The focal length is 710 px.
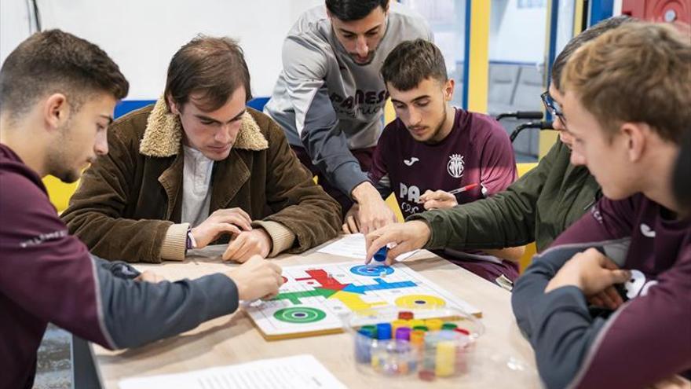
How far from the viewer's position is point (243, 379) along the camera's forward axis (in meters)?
1.06

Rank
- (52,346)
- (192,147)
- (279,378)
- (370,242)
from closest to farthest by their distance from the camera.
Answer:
(279,378) → (370,242) → (192,147) → (52,346)

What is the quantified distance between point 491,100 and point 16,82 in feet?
26.1

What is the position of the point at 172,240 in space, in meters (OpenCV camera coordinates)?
(-0.42, 0.11, 1.73)

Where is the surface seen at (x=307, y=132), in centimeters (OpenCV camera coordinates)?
(-13, -21, 245)

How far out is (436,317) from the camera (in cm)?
125

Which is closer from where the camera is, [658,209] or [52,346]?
[658,209]

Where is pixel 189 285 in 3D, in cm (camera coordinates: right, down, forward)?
(-27, 16, 124)

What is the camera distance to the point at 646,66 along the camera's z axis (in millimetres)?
999

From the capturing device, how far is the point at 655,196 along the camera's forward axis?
1.05 metres

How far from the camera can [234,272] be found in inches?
52.8

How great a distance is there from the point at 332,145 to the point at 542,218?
90 centimetres

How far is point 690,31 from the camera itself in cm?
110

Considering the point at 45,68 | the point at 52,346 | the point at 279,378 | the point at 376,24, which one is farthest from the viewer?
the point at 52,346

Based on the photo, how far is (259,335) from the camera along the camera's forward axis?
1.25 meters

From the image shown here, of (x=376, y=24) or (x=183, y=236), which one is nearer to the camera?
(x=183, y=236)

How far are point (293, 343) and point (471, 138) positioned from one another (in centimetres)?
124

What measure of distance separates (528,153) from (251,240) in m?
6.31

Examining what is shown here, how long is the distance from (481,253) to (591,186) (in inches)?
21.6

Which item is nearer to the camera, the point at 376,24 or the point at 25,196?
the point at 25,196

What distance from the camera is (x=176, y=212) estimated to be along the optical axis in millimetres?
2004

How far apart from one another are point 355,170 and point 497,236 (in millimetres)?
621

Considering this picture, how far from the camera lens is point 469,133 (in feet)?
7.48
